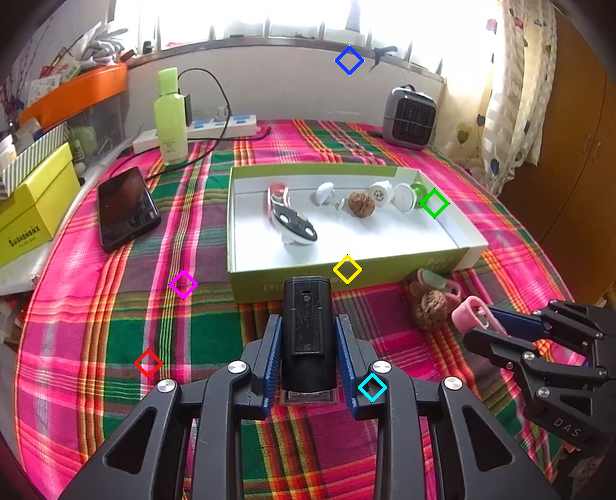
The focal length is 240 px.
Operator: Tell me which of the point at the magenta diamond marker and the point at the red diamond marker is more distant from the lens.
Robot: the point at the magenta diamond marker
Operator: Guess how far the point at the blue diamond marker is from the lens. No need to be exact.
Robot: roughly 0.46 metres
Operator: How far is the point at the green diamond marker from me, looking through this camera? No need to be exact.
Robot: roughly 0.26 metres
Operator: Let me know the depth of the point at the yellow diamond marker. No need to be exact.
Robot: roughly 0.16 metres
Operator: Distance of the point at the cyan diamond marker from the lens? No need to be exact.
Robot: roughly 0.07 metres
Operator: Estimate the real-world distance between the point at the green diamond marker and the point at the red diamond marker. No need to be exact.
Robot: roughly 0.34 metres
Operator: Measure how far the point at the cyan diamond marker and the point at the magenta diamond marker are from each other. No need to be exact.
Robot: roughly 0.16 metres
